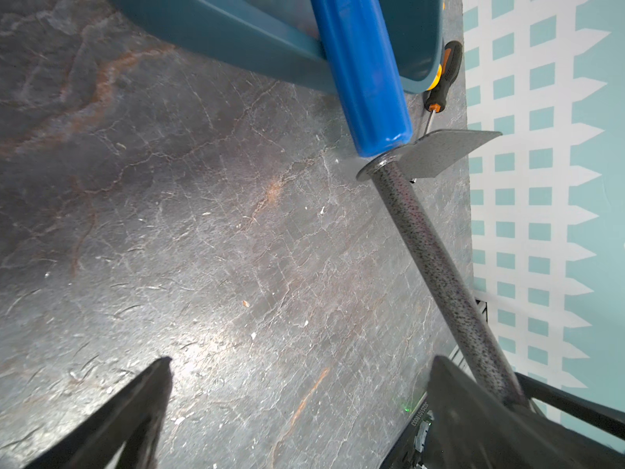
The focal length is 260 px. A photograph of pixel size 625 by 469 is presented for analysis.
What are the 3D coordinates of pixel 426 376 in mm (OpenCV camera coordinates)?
(172, 203, 414)

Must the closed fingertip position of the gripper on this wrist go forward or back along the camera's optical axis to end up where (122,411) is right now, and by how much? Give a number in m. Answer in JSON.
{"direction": "back", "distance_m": 0.027}

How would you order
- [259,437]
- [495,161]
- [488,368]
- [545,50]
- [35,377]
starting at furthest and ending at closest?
[495,161], [545,50], [259,437], [488,368], [35,377]

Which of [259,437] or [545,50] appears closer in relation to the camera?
[259,437]

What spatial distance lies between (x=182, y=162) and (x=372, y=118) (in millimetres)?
113

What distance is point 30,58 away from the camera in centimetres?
10.8

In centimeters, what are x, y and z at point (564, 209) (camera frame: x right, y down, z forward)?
(42.3, -4.0, 46.4)

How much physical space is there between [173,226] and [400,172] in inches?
6.06

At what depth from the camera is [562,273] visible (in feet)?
1.610

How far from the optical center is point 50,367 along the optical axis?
121 mm

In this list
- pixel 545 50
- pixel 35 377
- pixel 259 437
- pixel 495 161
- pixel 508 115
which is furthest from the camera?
pixel 495 161

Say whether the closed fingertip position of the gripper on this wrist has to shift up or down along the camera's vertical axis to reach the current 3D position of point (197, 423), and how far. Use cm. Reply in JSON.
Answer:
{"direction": "down", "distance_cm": 6.9}

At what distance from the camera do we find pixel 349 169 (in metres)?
0.263

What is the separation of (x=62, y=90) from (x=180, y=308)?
4.81 inches

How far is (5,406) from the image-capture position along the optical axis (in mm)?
112

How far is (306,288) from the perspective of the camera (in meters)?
0.233

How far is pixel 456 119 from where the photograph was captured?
44.3cm

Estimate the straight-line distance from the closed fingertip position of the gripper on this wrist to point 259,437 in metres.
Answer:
0.155

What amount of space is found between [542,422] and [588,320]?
47.9 centimetres

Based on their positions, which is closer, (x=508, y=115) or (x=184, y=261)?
(x=184, y=261)

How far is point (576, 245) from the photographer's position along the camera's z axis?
0.467m

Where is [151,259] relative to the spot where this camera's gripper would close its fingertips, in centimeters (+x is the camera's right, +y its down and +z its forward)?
(-8.9, -3.5, 5.1)

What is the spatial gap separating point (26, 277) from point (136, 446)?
3.73 inches

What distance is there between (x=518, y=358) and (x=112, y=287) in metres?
0.740

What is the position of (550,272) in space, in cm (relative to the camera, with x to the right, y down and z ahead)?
(43.2, 6.5, 50.3)

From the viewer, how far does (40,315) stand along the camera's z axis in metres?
0.117

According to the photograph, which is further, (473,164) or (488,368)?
(473,164)
